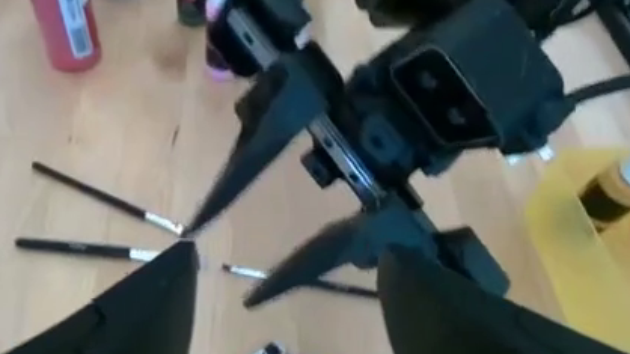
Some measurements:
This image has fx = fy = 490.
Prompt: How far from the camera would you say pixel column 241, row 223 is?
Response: 376 millimeters

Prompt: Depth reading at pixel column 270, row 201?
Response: 393 millimeters

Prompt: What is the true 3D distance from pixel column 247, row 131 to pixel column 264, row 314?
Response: 161 millimeters

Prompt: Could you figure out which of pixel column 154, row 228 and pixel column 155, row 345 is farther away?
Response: pixel column 154, row 228

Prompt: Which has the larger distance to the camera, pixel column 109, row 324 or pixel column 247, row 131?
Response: pixel column 247, row 131

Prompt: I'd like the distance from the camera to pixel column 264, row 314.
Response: 340 millimeters

